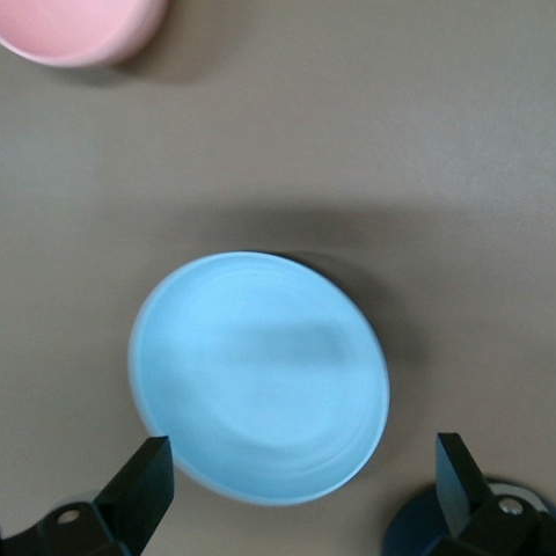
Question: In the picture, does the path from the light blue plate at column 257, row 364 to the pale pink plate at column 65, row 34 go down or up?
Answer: up

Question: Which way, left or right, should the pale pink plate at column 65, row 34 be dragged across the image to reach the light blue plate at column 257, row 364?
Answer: right

